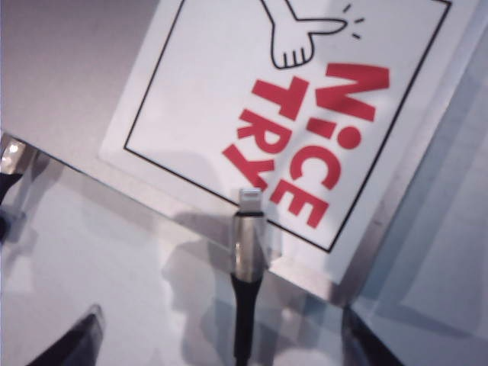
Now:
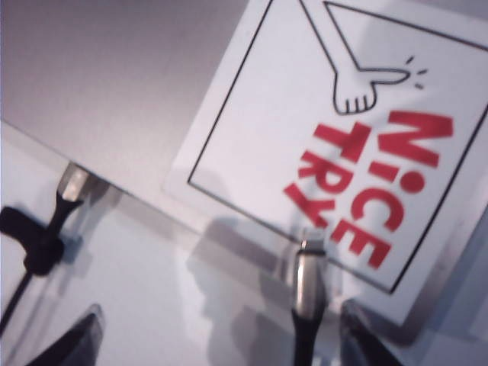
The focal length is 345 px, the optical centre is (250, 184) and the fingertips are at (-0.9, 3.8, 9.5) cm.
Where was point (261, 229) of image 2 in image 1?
[201, 194]
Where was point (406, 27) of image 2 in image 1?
out of view
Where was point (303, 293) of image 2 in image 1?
[241, 256]
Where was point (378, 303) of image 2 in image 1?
[317, 262]
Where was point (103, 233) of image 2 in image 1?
[47, 208]
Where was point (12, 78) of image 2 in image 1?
out of view
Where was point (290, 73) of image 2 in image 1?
[227, 26]
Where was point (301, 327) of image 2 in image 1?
[240, 292]
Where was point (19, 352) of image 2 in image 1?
out of view
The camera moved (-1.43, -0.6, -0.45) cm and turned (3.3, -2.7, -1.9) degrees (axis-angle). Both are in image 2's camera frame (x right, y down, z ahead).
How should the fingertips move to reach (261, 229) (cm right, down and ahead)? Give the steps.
In image 1: (201, 194)
Lens distortion: small
Corrected for the turn = (201, 194) rotated by (-3.3, 2.7, 1.9) degrees = (217, 212)
Shift in x = 217 - 261 = -44 px
Pixels from centre = 217 - 250 = -33 px
Depth = (focal length × move right - pixels from centre × move ahead) / shift = (345 × (-1.43) - (-33) × (-0.45)) / (-44) = (-493.35 - 14.85) / (-44) = -508.2 / (-44) = 11.5 cm
Right of the camera = (x - centre x) × depth / focal length = (261 - 250) × 11.5 / 345 = 0.4 cm
Down from the camera = (y - centre y) × depth / focal length = (229 - 184) × 11.5 / 345 = 1.5 cm
Offset = (right, down, depth) - fingertips = (0.4, 1.5, 11.5) - (-0.9, 3.8, 9.5) = (1.3, -2.3, 2.0) cm
Is that point where the fingertips would close? no
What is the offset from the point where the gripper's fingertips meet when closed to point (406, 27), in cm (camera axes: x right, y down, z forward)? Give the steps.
In image 1: out of view, so can't triangulate
Depth ≈ 10.6 cm
Right of the camera = (x - centre x) × depth / focal length = (406 - 250) × 10.6 / 345 = 4.8 cm
Down from the camera = (y - centre y) × depth / focal length = (27 - 184) × 10.6 / 345 = -4.8 cm
Offset = (right, down, depth) - fingertips = (4.8, -4.8, 10.6) - (-0.9, 3.8, 9.5) = (5.7, -8.6, 1.1) cm
Is that point where the fingertips would close? no
